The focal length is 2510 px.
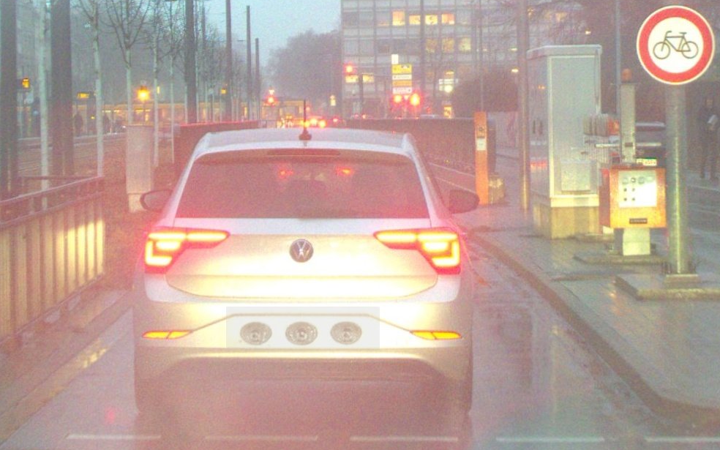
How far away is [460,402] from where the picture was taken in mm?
11599

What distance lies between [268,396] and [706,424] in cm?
220

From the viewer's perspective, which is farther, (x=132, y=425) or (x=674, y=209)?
(x=674, y=209)

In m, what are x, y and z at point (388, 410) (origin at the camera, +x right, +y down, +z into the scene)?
(0.13, 0.85, 11.64)

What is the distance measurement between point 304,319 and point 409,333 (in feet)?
1.61

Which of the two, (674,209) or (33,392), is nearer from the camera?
(33,392)

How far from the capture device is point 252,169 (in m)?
11.8

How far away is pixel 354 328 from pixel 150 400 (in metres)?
1.00

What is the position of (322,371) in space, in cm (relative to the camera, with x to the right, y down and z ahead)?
(-18, 67, 1160)

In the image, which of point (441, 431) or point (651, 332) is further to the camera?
point (651, 332)

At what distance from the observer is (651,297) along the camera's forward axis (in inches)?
751

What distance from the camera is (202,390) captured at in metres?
11.6

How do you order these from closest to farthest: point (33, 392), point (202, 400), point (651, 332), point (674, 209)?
point (202, 400), point (33, 392), point (651, 332), point (674, 209)

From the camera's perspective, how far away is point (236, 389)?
456 inches

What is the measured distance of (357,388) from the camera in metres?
11.6

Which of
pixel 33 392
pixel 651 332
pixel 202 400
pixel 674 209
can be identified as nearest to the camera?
pixel 202 400

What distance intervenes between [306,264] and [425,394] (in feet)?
2.68

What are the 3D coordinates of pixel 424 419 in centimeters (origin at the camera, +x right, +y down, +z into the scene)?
(30, 89, 1164)

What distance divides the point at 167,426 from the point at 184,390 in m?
0.22

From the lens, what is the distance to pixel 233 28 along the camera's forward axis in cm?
1168

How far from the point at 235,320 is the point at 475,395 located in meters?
1.17

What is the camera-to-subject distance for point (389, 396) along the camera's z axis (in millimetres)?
11623

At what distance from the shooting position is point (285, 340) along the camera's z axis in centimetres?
1161
